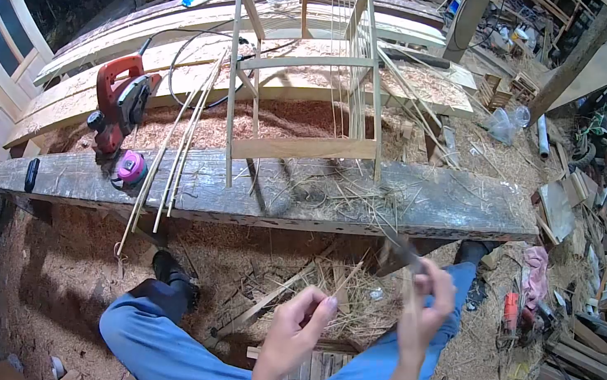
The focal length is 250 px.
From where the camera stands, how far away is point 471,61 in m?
1.61

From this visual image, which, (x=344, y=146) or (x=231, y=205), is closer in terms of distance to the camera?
(x=344, y=146)

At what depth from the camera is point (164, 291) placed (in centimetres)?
61.6

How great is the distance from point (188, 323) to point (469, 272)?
102.0 cm

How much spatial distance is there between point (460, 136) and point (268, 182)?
3.994ft

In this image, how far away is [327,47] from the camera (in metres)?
0.60

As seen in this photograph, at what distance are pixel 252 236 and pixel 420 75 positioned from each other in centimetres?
73.1

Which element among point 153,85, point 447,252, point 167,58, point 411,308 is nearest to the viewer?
point 411,308

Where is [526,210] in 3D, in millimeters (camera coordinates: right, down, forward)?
(507, 35, 409)

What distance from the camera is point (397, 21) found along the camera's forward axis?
69.8 cm

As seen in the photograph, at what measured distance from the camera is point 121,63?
416 millimetres

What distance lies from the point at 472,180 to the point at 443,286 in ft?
0.89

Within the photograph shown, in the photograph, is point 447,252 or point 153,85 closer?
point 153,85

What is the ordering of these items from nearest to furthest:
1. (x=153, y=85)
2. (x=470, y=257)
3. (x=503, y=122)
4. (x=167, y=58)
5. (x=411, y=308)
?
(x=411, y=308) → (x=153, y=85) → (x=167, y=58) → (x=470, y=257) → (x=503, y=122)

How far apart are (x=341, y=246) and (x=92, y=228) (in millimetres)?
1128

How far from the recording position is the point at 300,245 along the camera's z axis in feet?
2.82

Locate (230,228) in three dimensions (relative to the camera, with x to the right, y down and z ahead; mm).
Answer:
(-260, 133, 867)

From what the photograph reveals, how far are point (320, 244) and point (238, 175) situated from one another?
0.51 metres

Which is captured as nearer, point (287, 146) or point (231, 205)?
point (287, 146)

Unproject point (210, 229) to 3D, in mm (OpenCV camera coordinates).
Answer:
(-336, 138, 864)

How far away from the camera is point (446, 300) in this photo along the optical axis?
0.28m

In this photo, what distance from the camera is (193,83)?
546 millimetres

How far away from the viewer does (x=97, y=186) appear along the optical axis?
41.0 centimetres
